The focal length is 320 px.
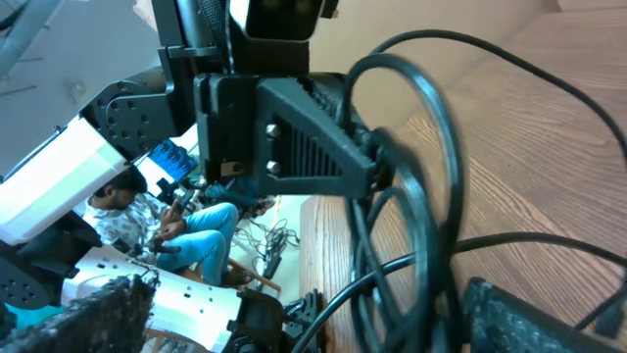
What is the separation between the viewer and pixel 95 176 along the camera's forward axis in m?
0.284

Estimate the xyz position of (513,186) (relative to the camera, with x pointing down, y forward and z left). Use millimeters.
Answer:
(17, 466, -298)

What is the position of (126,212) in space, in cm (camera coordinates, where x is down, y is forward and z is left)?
(18.7, 158.4, 92.3)

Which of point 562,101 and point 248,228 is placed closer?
point 562,101

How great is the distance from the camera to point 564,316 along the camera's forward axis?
12.31 inches

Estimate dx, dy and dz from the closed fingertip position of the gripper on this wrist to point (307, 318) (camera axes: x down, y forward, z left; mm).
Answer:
(203, 433, 7)

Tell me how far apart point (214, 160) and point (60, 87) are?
373.4cm

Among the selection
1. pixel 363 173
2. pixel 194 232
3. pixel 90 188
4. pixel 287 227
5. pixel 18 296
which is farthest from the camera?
pixel 287 227

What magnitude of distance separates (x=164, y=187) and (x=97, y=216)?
0.589 meters

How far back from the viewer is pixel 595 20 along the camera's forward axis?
2.022ft

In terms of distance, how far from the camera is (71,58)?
113.93 inches

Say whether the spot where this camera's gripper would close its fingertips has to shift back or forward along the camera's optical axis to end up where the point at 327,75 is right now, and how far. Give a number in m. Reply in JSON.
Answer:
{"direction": "forward", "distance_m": 0.098}

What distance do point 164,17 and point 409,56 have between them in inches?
28.37

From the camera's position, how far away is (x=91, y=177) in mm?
285

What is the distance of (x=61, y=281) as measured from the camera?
1.139 feet

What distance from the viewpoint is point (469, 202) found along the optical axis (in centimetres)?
50.4

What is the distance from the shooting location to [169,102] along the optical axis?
242 millimetres

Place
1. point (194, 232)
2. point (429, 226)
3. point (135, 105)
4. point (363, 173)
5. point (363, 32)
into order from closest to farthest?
point (429, 226) → point (363, 173) → point (135, 105) → point (363, 32) → point (194, 232)

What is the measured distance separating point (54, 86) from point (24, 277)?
352.5cm

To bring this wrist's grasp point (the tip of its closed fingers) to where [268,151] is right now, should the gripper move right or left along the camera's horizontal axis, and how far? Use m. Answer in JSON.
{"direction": "left", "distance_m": 0.023}

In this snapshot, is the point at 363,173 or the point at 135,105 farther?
the point at 135,105

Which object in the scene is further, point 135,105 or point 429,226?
point 135,105

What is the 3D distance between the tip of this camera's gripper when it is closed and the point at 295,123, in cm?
8.6

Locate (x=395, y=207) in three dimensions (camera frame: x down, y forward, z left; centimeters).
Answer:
(6.4, 63.1, -16.6)

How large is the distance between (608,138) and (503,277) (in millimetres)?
238

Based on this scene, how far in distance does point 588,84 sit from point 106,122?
26.33 inches

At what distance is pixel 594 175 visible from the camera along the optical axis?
0.394 meters
